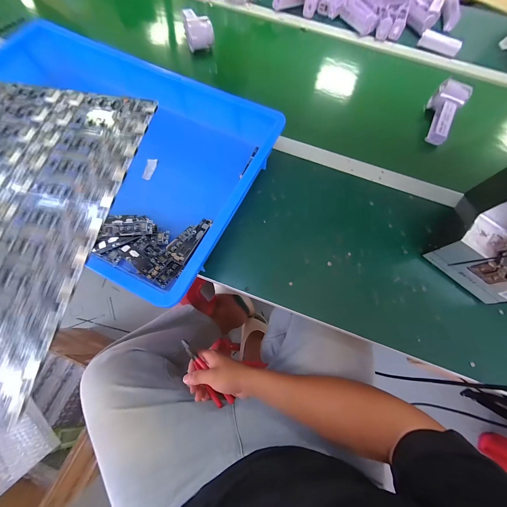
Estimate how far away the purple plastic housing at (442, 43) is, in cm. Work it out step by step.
Edge pixels: (420, 37), (459, 50)
True size ≈ 11.0 cm
Size in pixels = √((459 - 420)² + (50 - 37)²) = 41 px
Focal length ≈ 220 px
Depth = focal length × true size / size in pixels = 220 × 11.0 / 41 = 59.0 cm
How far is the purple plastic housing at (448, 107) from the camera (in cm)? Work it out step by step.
Edge pixels: (459, 81), (425, 142)
True size ≈ 15.3 cm
Size in pixels = √((459 - 425)² + (142 - 81)²) = 70 px
Depth = focal length × true size / size in pixels = 220 × 15.3 / 70 = 48.1 cm
